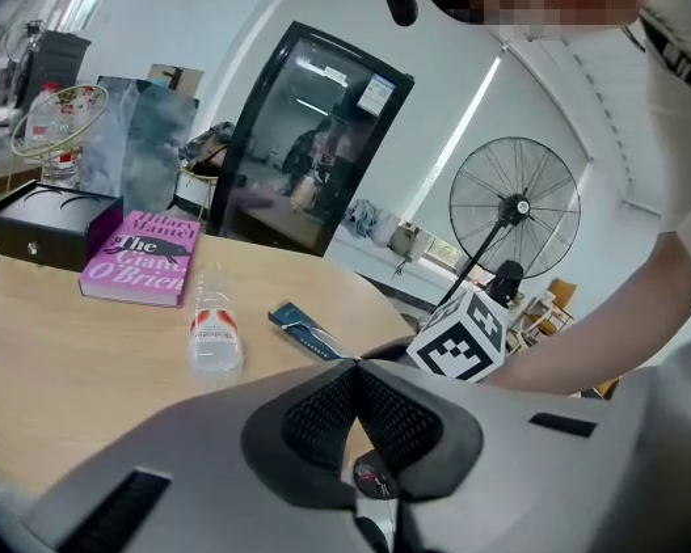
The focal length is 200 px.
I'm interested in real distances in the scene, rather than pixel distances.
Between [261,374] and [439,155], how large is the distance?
1.77 m

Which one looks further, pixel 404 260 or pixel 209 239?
pixel 404 260

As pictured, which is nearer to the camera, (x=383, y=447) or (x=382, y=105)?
(x=383, y=447)

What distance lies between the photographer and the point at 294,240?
0.65m

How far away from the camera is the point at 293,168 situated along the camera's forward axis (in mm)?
525

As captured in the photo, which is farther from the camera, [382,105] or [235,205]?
[235,205]

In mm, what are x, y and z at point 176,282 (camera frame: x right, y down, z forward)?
(-261, 13, 258)

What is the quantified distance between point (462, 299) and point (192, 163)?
1206mm

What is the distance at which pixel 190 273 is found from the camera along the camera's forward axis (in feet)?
1.07

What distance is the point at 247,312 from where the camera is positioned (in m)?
0.33

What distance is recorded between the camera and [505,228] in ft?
3.08

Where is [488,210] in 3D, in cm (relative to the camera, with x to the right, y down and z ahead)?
(79.4, -36.3, 91.2)

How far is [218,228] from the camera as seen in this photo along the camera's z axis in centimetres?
56.1

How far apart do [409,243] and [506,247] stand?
2.232 ft

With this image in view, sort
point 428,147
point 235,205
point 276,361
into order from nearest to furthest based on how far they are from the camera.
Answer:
1. point 276,361
2. point 235,205
3. point 428,147

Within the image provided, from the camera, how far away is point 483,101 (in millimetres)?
1060

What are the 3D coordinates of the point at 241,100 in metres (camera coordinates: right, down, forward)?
(-0.782, -1.267, 1.055)

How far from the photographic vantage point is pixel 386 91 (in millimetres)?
411

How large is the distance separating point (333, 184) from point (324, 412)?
0.58 m

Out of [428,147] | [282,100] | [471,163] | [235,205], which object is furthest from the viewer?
[428,147]

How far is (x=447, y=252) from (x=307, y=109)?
1.80 m

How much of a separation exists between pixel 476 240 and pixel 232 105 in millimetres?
1917

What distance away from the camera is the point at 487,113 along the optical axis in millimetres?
1107
